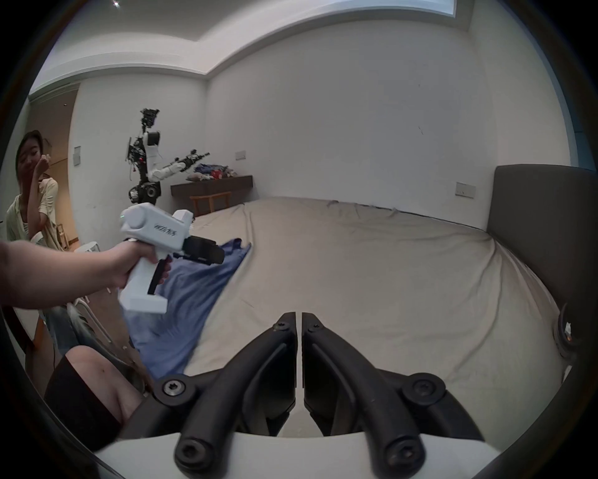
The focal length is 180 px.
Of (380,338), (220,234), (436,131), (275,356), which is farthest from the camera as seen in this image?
(436,131)

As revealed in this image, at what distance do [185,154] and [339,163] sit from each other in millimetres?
1911

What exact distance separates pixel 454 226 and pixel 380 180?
65.0 cm

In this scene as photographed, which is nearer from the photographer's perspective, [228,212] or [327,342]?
[327,342]

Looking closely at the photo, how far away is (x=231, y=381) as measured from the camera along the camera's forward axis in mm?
46

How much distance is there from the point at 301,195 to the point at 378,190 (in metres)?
0.691

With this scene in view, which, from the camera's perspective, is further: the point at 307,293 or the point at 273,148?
the point at 273,148

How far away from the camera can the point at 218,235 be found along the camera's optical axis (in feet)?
2.434

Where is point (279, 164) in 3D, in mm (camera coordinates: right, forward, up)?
(-193, 1611, 728)

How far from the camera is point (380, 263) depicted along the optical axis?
20.32 inches

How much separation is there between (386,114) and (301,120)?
0.730 meters

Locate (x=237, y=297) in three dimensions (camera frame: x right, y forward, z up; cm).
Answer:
(-14.1, 37.8, -13.2)

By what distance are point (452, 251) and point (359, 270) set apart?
479mm

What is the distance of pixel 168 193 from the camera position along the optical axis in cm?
178.3

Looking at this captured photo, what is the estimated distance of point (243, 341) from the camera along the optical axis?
26.8cm

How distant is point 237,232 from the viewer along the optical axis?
782mm

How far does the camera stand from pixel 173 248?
26.2 cm

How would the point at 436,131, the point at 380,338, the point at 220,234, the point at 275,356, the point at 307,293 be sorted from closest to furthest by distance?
the point at 275,356
the point at 380,338
the point at 307,293
the point at 220,234
the point at 436,131

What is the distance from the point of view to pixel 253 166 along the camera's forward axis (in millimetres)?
1768

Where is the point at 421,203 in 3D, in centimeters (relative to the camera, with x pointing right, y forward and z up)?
(91.5, 110.1, 27.5)

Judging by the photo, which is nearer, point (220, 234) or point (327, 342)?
point (327, 342)

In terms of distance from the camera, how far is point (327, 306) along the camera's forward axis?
35.4 cm

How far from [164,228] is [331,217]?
0.870 m
